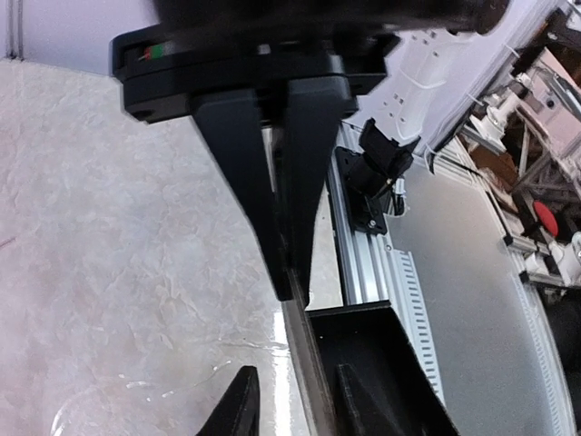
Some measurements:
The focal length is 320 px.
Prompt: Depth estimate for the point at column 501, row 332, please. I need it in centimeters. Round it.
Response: around 49 cm

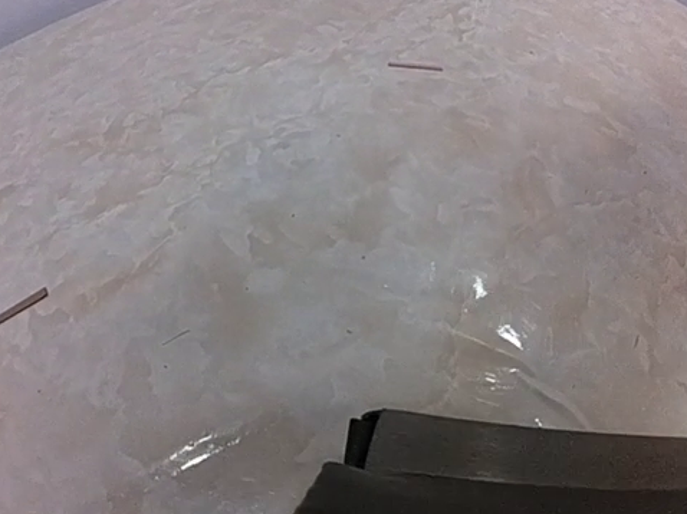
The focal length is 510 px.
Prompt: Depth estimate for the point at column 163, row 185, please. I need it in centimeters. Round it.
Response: around 25 cm

